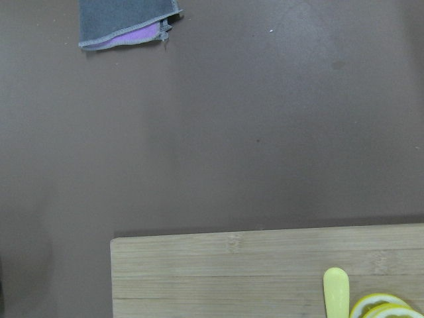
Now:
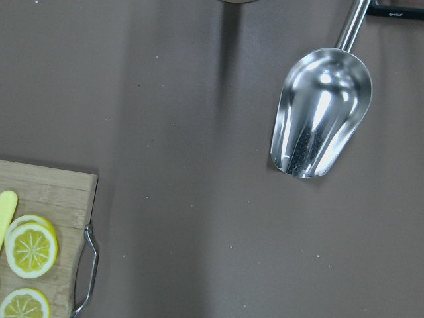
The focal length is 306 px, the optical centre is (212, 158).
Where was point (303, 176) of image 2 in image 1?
out of view
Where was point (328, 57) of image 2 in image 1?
out of view
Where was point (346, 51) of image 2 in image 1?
out of view
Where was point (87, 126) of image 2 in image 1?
[394, 162]
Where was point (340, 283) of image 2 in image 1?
out of view
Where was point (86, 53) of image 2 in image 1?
[359, 72]
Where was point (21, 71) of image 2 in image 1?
[281, 116]
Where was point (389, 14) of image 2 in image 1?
out of view
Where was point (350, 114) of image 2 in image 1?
out of view
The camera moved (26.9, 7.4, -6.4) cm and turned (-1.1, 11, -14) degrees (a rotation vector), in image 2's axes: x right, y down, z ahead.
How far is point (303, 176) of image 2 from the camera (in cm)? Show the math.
In image 1: out of view, so can't triangulate
Estimated depth ~ 35.6 cm
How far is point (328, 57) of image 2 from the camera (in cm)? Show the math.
In image 1: out of view, so can't triangulate
Estimated depth ~ 34.6 cm
